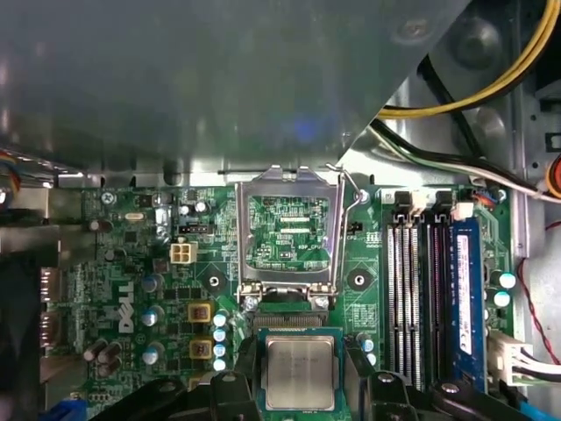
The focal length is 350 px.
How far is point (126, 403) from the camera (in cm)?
9.4
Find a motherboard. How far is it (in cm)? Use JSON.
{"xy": [412, 282], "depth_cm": 17.7}
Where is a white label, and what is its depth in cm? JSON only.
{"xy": [465, 294], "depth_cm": 15.8}
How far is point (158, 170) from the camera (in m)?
0.18
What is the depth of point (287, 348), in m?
0.15
